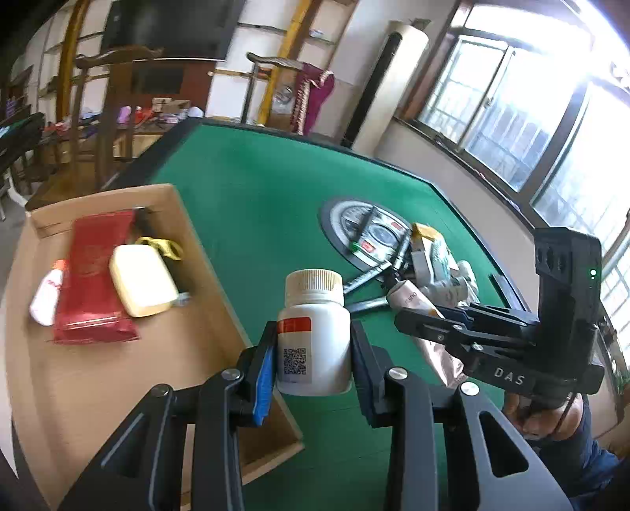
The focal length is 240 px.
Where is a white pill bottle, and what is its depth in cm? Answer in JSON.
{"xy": [314, 338], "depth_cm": 9.2}
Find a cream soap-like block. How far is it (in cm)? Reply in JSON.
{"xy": [142, 273], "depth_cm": 16.4}
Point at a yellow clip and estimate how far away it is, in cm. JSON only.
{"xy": [165, 246], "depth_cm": 20.6}
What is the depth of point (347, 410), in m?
0.184
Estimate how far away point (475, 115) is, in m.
1.192
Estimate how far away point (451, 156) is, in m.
1.377
